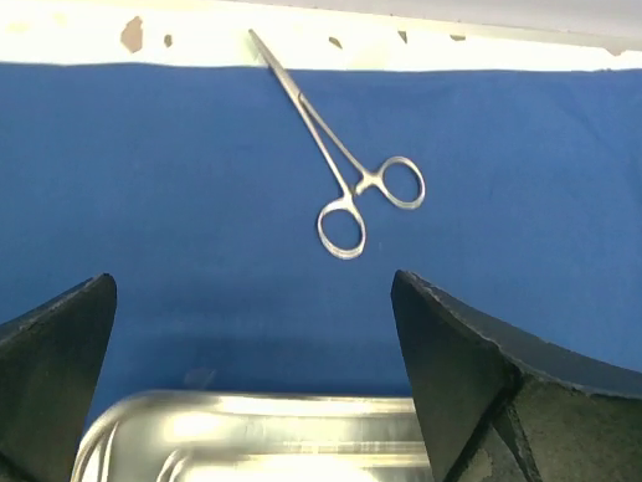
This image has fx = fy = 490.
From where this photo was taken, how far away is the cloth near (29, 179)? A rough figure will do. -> 9 inches.
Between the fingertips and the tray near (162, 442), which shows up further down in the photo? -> The tray near (162, 442).
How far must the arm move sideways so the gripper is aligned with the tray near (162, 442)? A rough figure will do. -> 2 inches to the left.
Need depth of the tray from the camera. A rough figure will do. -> 8 inches.
